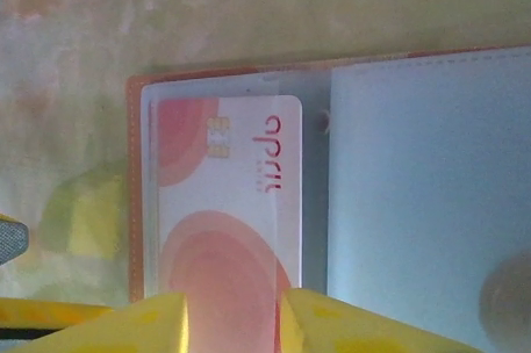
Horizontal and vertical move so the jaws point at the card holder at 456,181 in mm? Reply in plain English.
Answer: To face the card holder at 456,181 head-on, the hand should translate 43 millimeters right and 27 millimeters up.
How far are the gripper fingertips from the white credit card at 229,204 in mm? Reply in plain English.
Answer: The distance from the fingertips to the white credit card at 229,204 is 37 millimeters.
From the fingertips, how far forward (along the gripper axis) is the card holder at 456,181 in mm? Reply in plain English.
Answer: The fingertips would draw even with the card holder at 456,181 after a forward move of 7 millimeters.
